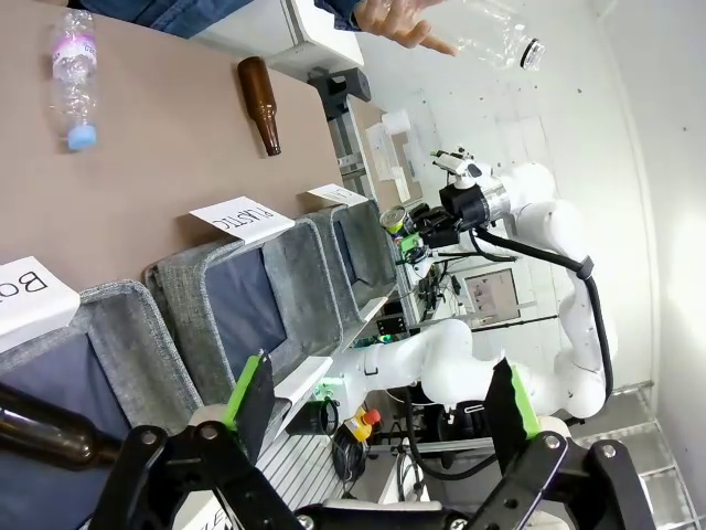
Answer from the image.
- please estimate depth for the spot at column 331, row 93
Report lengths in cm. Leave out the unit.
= 293.3
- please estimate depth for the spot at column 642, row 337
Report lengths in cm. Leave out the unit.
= 294.3
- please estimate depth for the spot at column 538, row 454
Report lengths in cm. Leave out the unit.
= 8.4
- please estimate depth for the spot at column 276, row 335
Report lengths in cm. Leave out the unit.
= 63.6
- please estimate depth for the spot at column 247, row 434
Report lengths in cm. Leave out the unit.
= 10.7
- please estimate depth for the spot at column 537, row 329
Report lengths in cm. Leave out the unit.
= 311.5
